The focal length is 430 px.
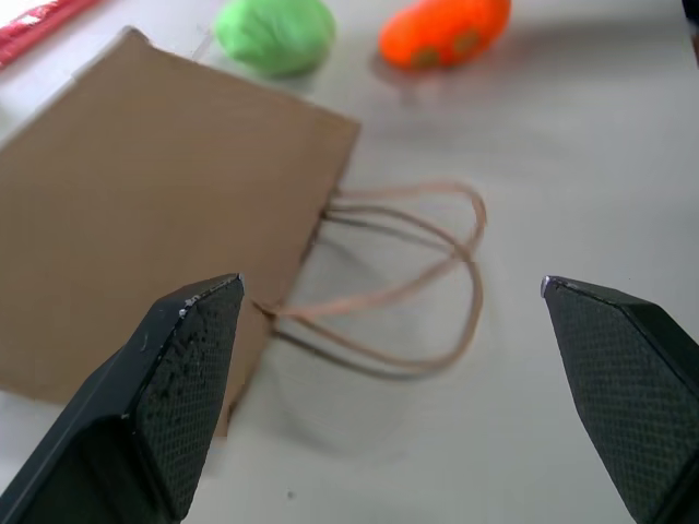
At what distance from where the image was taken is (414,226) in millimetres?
242

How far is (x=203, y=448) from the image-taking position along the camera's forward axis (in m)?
0.074

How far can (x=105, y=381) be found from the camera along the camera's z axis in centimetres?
6.1

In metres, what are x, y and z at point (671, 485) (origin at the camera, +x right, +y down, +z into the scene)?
(0.046, 0.032, 0.061)

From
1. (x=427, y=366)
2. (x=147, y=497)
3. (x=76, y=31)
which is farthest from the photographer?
(x=76, y=31)

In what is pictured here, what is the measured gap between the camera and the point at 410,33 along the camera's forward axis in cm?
30.2

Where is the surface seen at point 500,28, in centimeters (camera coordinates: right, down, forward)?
(10.4, -16.1, 29.2)

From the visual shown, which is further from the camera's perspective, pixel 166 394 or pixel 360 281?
pixel 360 281

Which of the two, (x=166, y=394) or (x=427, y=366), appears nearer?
(x=166, y=394)

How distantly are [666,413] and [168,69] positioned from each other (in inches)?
11.18

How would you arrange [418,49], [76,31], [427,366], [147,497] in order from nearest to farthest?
[147,497], [427,366], [418,49], [76,31]

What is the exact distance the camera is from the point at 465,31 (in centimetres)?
28.8

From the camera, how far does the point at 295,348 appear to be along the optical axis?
0.213m

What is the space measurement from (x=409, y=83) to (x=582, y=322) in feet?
0.916

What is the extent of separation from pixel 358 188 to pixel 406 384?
0.128m

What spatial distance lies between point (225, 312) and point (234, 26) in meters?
0.311

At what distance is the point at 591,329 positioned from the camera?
0.268 feet

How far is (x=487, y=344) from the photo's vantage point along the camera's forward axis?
195 millimetres

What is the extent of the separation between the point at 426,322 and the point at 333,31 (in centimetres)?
25.3

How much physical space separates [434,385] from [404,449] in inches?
1.18

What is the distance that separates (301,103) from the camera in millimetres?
271

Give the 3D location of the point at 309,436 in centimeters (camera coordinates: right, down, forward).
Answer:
(-1.7, 7.5, 18.6)

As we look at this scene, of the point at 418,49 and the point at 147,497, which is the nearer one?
the point at 147,497
